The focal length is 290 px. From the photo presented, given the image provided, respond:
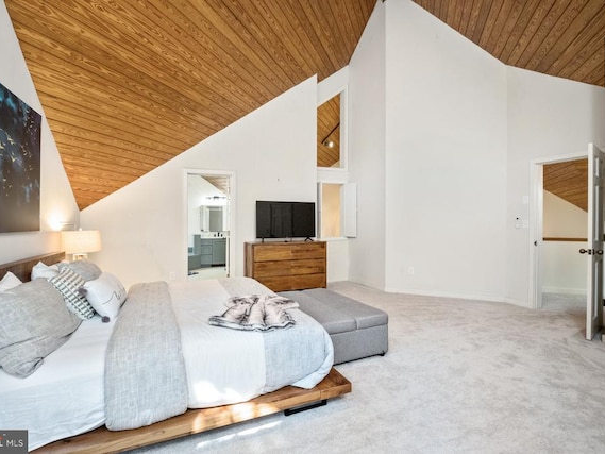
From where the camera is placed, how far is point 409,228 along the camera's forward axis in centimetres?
482

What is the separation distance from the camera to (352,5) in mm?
4535

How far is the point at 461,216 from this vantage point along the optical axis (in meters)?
4.57

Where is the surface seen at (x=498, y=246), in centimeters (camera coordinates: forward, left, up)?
(441, -287, -28)

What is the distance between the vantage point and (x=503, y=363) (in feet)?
8.08

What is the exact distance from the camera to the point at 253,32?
3.45 m

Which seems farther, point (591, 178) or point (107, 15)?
point (591, 178)

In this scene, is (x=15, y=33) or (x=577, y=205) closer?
(x=15, y=33)

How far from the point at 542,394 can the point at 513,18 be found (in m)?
4.03

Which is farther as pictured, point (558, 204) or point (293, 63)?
point (558, 204)

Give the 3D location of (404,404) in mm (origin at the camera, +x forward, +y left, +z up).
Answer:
(1899, -650, -1135)

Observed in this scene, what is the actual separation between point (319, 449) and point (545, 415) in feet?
4.62

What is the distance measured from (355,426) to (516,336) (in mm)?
2289

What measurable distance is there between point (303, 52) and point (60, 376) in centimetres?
479

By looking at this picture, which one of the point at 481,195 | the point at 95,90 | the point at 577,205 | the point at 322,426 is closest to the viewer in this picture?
the point at 322,426

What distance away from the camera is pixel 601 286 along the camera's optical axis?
3198 mm

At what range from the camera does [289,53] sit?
4.31 meters

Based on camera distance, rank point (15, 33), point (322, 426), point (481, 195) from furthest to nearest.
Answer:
point (481, 195) > point (15, 33) > point (322, 426)

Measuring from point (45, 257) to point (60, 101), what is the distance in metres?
1.47

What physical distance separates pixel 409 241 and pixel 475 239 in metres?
0.93

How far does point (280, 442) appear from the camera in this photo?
1570 mm

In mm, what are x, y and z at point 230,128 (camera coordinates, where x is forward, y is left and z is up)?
(4715, 1172, 1596)

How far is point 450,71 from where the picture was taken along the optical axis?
4.60 metres
